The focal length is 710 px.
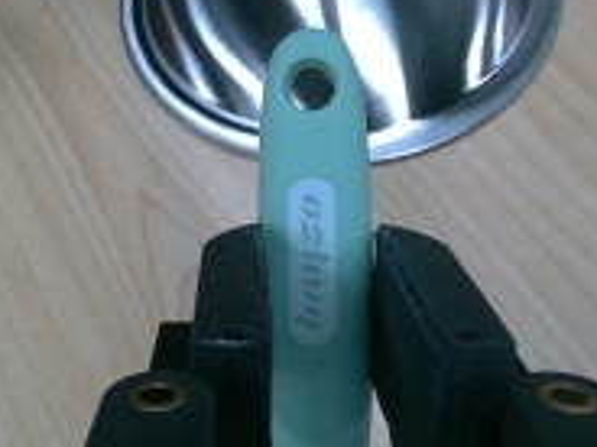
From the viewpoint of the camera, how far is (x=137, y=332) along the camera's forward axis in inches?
7.63

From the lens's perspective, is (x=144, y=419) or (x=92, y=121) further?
(x=92, y=121)

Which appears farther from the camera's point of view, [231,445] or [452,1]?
[452,1]

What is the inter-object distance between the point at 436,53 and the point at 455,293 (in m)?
0.153

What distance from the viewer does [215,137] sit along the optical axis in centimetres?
21.7

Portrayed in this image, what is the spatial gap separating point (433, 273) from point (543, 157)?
13.7cm

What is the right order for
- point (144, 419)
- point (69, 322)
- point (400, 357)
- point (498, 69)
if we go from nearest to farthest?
point (144, 419), point (400, 357), point (69, 322), point (498, 69)

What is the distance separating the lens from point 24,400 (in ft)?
0.613

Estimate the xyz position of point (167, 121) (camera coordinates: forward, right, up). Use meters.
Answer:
(0.224, -0.042, 0.033)

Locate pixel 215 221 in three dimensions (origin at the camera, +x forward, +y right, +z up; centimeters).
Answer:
(20.7, -2.5, 0.0)

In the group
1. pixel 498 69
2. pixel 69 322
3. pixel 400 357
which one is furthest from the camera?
pixel 498 69

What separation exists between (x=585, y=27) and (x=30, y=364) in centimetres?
19.7

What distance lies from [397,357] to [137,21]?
18.8cm

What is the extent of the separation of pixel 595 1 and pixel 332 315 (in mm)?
186

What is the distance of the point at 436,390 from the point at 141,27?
197mm

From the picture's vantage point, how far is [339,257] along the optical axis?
9.4cm

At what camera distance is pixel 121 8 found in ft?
0.799

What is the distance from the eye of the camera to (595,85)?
0.720ft

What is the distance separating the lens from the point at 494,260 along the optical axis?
0.646 feet

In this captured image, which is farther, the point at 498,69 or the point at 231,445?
the point at 498,69

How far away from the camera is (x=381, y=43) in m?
0.222

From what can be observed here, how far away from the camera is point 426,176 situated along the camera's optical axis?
210 mm

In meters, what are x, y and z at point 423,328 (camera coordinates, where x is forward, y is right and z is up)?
(0.078, 0.013, -0.012)
